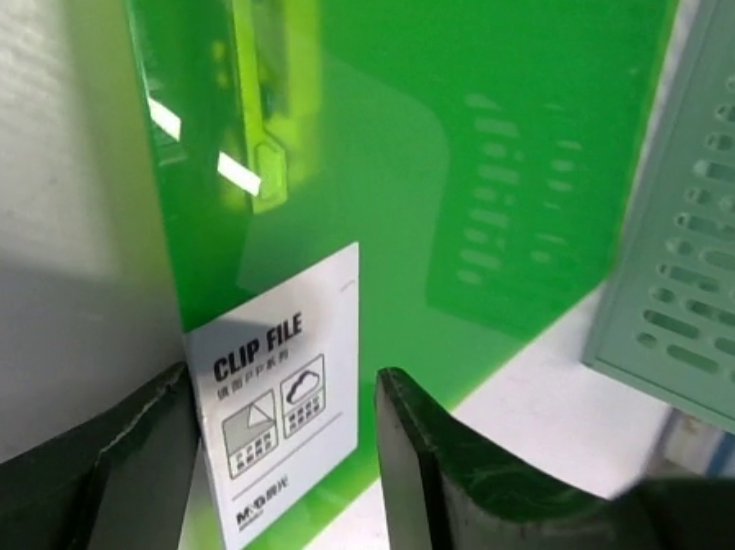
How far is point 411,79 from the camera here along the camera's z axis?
0.163 meters

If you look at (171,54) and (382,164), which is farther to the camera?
(382,164)

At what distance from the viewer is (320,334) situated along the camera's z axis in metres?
0.162

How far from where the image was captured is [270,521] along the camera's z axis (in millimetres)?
166

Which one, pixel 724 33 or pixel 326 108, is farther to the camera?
pixel 724 33

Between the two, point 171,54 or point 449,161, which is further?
point 449,161

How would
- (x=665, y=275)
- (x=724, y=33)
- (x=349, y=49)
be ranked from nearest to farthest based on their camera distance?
(x=349, y=49) → (x=724, y=33) → (x=665, y=275)

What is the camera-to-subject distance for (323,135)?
145mm

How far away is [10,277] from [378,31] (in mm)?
94

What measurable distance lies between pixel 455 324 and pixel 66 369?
0.138 metres

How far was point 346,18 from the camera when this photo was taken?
0.139 metres

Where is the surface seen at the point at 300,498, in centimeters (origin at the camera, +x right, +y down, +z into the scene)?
(-2.0, 6.7, 18.8)

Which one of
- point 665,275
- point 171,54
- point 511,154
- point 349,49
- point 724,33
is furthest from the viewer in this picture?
point 665,275

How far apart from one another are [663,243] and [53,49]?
0.284 m

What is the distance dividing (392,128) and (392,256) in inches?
1.42

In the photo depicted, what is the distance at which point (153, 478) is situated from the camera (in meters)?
0.107

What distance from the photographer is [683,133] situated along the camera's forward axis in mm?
301

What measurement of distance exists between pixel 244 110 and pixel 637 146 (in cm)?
22.1

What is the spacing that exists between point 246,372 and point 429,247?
76 millimetres

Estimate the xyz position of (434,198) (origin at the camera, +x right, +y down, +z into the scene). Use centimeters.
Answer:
(1.9, -2.2, 18.8)

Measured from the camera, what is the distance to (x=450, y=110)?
18.0cm

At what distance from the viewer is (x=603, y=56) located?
0.777 feet

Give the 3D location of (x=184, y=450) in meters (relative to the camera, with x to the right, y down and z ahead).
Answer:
(-0.039, 0.037, 0.132)
